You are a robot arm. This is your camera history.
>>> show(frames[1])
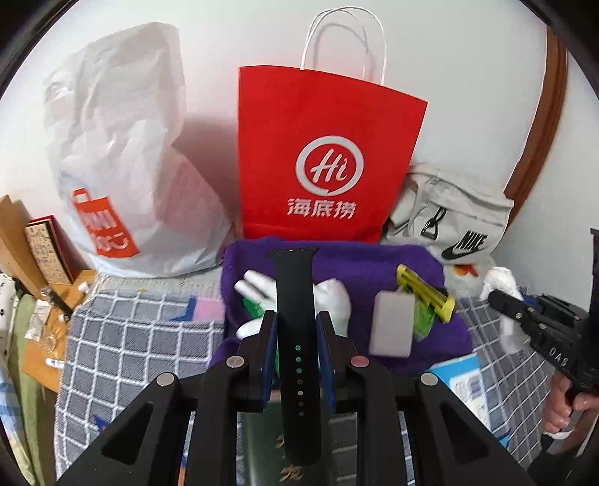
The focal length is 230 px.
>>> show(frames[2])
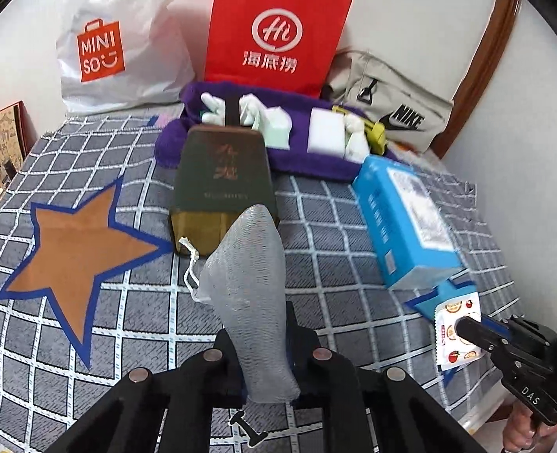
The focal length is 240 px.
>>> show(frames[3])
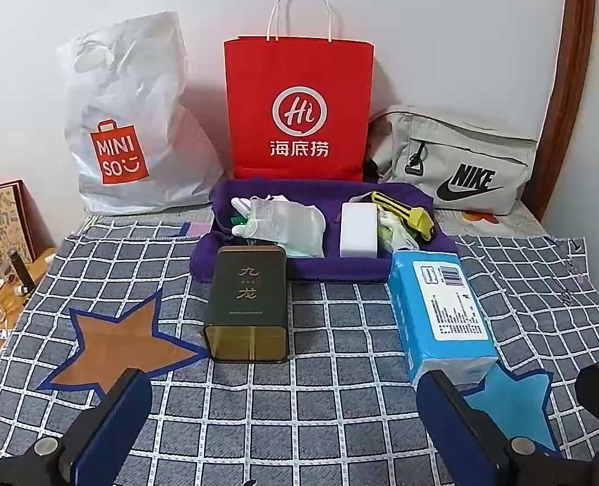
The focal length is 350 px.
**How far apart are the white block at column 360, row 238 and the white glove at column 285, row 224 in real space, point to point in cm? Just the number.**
10.3

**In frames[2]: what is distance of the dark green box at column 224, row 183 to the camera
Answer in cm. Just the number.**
17.6

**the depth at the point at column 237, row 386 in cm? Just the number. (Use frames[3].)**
32.2

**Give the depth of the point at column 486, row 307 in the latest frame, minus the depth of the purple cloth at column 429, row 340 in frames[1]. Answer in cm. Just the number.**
13.6

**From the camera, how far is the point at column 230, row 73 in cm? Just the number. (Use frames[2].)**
37.3

